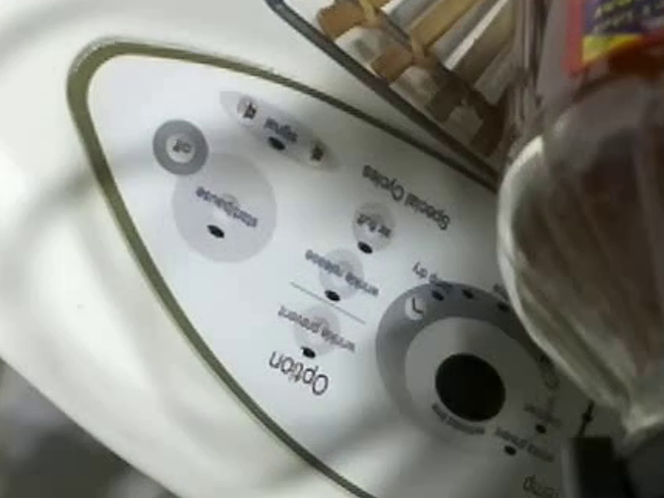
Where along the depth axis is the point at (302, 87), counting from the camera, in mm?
Close to 430 millimeters.
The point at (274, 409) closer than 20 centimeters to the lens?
No.
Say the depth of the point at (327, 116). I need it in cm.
Somewhere near 43.2 centimeters.
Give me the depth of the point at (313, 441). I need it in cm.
42.3 centimeters, roughly.
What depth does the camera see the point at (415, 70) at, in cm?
Approximately 34.9 centimeters.
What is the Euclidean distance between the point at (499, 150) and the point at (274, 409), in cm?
They're about 12.9 centimeters apart.
